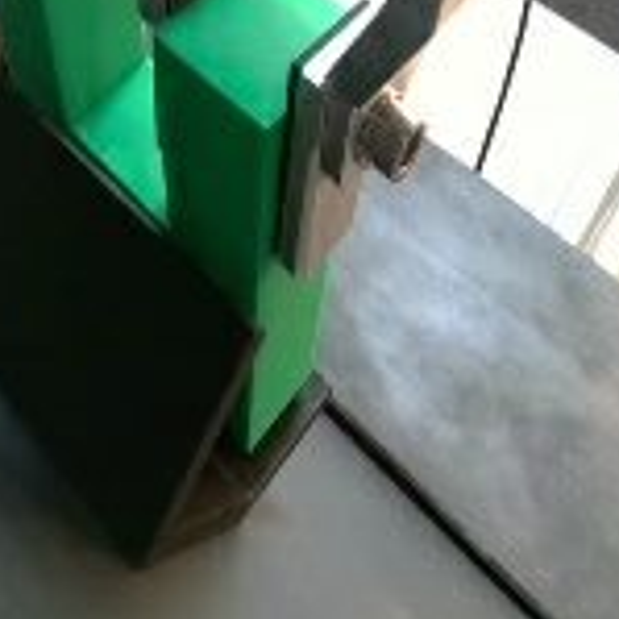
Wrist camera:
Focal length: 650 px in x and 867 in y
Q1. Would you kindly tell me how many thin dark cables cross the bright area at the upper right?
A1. One cable

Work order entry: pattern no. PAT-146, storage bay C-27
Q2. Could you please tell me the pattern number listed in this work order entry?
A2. PAT-146

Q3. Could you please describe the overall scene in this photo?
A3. A bright green block-like part stands upright beside a dark, flat-sided piece, with a metal bracket and a round bolt-like fastener attached near its top. Below and to the right are grey, flat surfaces separated by a dark line. A very bright area with a thin dark cable fills the upper right.

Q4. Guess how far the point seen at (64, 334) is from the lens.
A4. About 15.0cm

